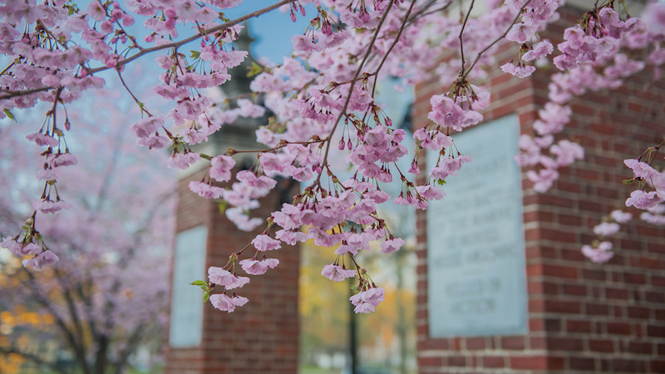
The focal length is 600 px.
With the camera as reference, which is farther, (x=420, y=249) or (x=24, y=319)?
(x=24, y=319)

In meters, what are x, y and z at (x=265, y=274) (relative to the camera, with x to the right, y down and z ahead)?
(-0.66, 0.87, 5.98)

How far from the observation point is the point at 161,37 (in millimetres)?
2033

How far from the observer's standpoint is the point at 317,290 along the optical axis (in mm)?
30594

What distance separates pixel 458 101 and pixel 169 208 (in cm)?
1119

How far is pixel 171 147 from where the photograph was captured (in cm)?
189

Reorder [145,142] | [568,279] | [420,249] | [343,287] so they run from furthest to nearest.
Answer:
[343,287], [420,249], [568,279], [145,142]

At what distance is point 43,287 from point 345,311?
27.8 metres

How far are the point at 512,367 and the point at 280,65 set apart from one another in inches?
83.0

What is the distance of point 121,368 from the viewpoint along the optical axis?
33.9 ft

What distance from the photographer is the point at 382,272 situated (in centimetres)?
1988

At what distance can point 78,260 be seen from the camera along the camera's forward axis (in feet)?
32.4

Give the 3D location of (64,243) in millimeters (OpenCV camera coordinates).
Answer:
(-4251, 903, 9547)

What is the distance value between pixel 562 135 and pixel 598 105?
457mm

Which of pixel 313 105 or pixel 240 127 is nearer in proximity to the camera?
pixel 313 105

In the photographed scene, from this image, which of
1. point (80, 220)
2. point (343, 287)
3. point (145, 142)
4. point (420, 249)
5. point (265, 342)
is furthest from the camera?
point (343, 287)

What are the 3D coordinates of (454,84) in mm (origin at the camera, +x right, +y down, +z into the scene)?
(335, -282, 1654)

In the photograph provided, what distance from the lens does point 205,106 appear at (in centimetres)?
185

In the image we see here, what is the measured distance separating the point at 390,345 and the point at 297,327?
48.3m

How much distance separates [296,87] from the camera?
274cm

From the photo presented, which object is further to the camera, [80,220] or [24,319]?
[24,319]

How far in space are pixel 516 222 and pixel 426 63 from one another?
54.4 inches

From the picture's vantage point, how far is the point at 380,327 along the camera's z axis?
142 ft
